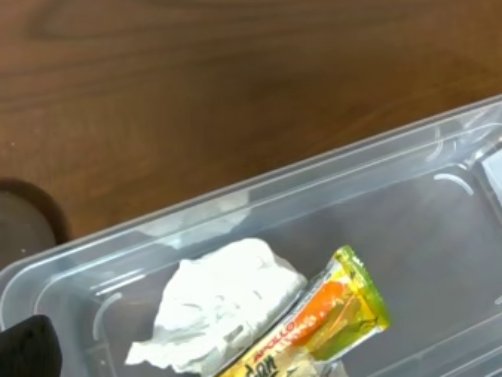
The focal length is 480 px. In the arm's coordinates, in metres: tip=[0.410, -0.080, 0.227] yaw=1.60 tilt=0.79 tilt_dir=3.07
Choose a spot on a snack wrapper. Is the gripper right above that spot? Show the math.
Snack wrapper: at (339, 316)
Spot straight below the gripper: (254, 358)
Offset right in the picture: about 0.049 m
Offset up in the picture: about 0.024 m
Picture right, in the arm's axes = (cos(yaw), sin(yaw)) = (cos(1.60), sin(1.60)) = (-0.029, 1.000)
Picture up, in the arm's axes = (-sin(yaw), cos(yaw)) = (-1.000, -0.029)
Move = offset right * picture right + offset up * picture up = 0.049 * (-0.029, 1.000) + 0.024 * (-1.000, -0.029) = (-0.025, 0.048) m
Goal = tip + move = (0.410, -0.080) + (-0.025, 0.048) = (0.385, -0.032) m
Length of the move = sqrt((-0.025)^2 + 0.048^2) = 0.054 m
Lined up (within 0.02 m)? 0.054 >= 0.02, so no
